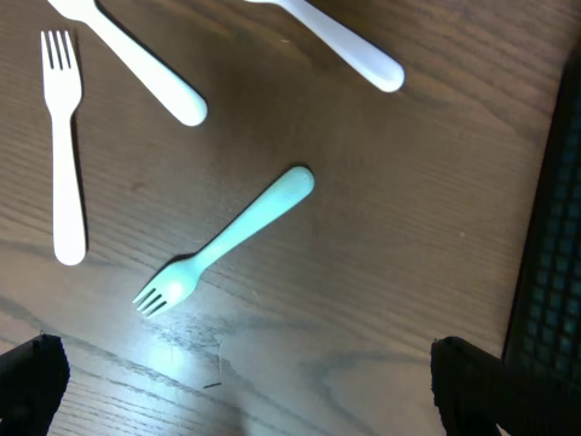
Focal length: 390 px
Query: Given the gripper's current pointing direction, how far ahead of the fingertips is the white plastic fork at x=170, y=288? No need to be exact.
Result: 0.16m
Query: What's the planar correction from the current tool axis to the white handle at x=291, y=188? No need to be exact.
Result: Right by 0.03m, then down by 0.03m
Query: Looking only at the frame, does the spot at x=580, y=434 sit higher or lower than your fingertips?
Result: Lower
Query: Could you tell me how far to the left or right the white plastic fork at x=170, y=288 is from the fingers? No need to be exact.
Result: Left by 0.05m
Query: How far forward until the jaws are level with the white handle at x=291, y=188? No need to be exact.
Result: 0.19m
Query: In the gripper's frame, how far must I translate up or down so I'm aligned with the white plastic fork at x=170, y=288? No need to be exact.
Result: Down by 0.09m
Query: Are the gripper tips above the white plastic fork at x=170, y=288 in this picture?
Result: No
